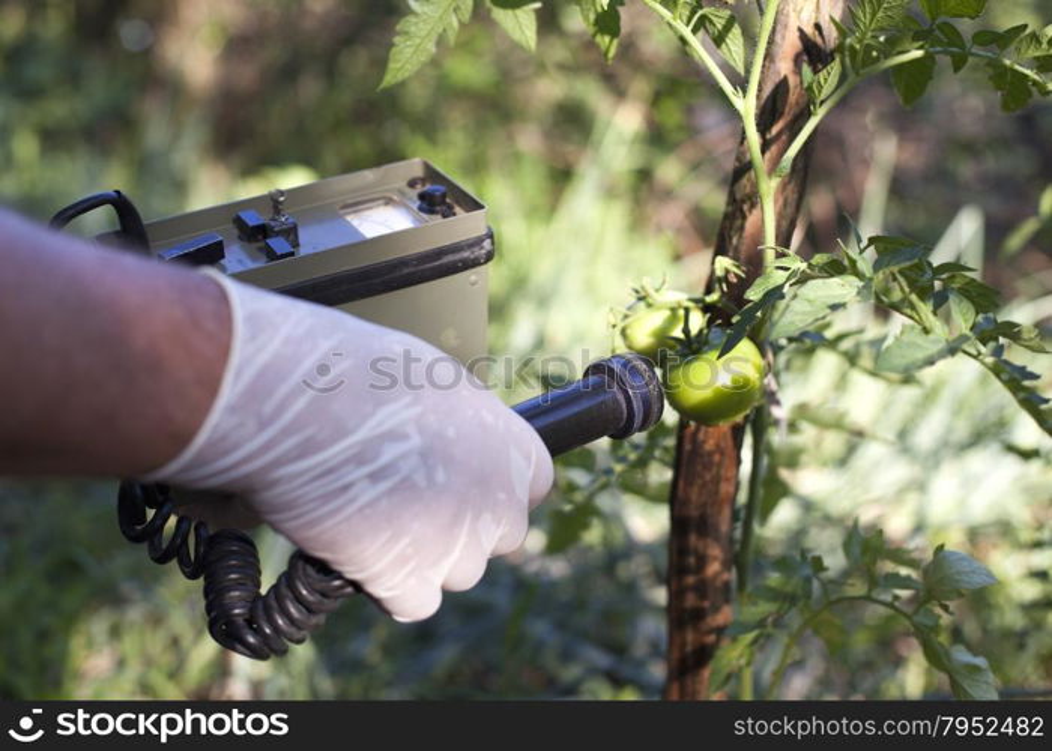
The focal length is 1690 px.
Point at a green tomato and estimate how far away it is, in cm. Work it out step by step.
Pixel: (716, 382)
Endpoints: (669, 398), (762, 365)
Span in the image = √((762 - 669)² + (398 - 365)²) = 99 px
True span ≈ 5.7 cm
Distance from the camera = focal length · true span / span in the image = 1690 · 5.7 / 99 = 97.3 cm
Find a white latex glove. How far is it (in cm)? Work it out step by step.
Pixel: (364, 451)
Endpoints: (226, 367), (520, 541)
Span in the image = √((520 - 226)² + (541 - 367)²) = 342 px
True span ≈ 18.3 cm
Distance from the camera = focal length · true span / span in the image = 1690 · 18.3 / 342 = 90.4 cm
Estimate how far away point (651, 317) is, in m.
1.033
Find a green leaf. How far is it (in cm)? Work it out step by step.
Pixel: (915, 350)
Endpoints: (876, 359), (970, 338)
Span in the image = √((970 - 876)² + (359 - 338)²) = 96 px
True span ≈ 4.8 cm
Distance from the camera = focal length · true span / span in the image = 1690 · 4.8 / 96 = 84.5 cm
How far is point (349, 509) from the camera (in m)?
0.893
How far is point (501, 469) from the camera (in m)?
0.942
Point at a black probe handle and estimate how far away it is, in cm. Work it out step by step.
Pixel: (323, 589)
Endpoints: (211, 630), (652, 373)
Span in the image = √((652 - 211)² + (630 - 373)²) = 510 px
True span ≈ 28.2 cm
Distance from the camera = focal length · true span / span in the image = 1690 · 28.2 / 510 = 93.4 cm
